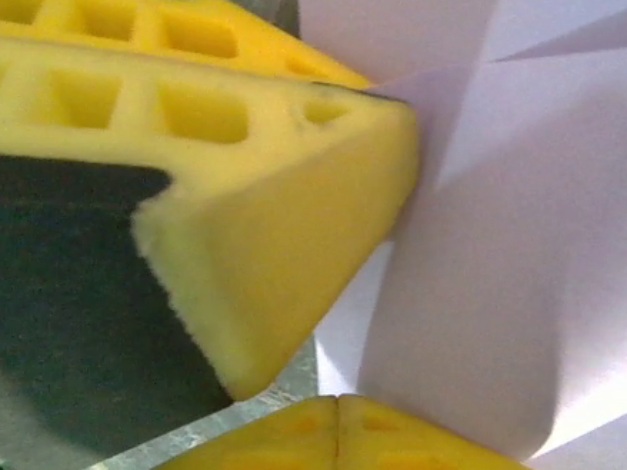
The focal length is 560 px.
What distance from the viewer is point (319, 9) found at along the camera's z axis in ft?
0.28

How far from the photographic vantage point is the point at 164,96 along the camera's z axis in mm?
63

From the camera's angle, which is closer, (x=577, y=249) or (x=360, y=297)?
(x=577, y=249)

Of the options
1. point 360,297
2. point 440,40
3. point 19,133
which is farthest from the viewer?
point 360,297

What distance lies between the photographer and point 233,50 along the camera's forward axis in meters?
0.08

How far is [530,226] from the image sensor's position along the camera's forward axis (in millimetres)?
69

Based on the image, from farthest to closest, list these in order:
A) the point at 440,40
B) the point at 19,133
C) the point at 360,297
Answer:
1. the point at 360,297
2. the point at 440,40
3. the point at 19,133

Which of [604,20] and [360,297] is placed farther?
[360,297]

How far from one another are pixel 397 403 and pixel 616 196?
0.165ft

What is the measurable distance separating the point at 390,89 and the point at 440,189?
16 mm

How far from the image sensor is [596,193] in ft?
0.20

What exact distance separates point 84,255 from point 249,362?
0.076 feet

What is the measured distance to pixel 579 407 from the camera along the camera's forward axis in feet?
0.23

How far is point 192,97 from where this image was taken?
0.209 ft

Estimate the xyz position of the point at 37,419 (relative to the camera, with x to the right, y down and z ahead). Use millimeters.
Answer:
(-32, 21, 67)

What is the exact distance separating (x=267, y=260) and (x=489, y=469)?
3.7 cm

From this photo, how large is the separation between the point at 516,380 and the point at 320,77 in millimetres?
49

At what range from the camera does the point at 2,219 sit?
0.05 m

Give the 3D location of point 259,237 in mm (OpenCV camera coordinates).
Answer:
(-5, 0, 56)

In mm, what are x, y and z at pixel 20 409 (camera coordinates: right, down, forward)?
(-33, 20, 65)

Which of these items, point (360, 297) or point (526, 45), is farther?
point (360, 297)

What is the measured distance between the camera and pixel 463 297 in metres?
0.08

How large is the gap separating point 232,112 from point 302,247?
0.058 feet
